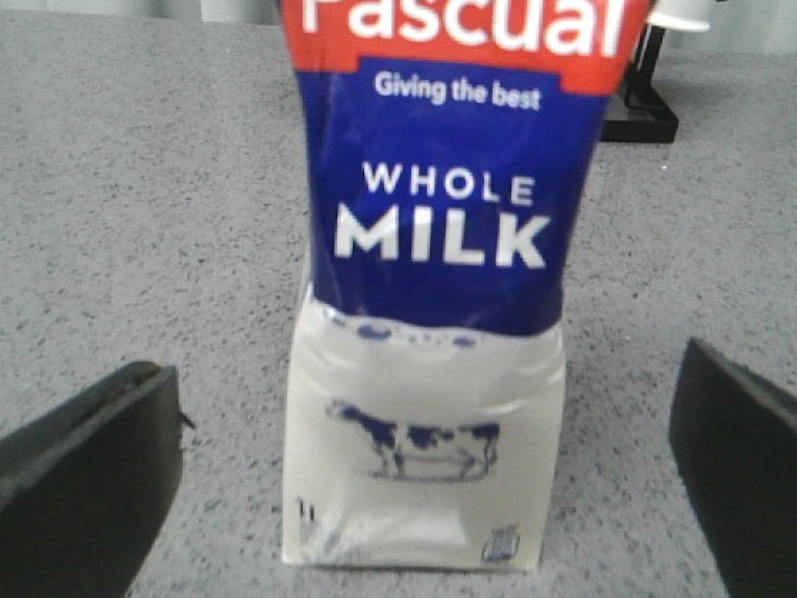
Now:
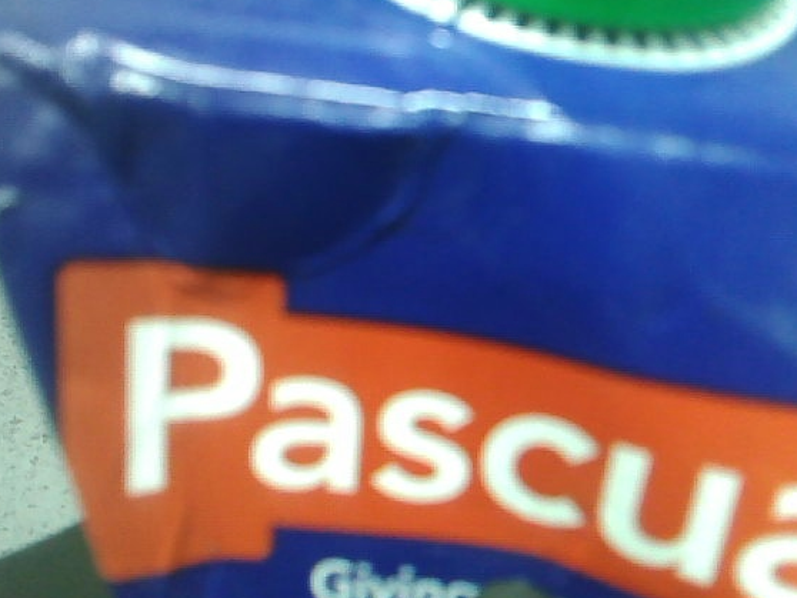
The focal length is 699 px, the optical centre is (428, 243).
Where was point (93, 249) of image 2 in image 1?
out of view
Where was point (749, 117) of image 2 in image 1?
out of view
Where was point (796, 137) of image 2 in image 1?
out of view
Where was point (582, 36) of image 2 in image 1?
out of view
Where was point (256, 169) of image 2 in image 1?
out of view
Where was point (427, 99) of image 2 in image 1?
out of view
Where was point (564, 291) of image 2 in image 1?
out of view
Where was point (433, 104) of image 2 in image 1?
out of view
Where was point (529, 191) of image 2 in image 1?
out of view
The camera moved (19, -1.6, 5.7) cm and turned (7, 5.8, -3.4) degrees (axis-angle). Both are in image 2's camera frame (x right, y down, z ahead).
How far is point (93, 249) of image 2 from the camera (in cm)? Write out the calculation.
Match in image 1: out of view, so can't triangulate
Depth by eye ≈ 7.3 cm
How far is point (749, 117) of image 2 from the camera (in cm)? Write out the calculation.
Match in image 1: out of view, so can't triangulate
Depth by eye ≈ 7.0 cm
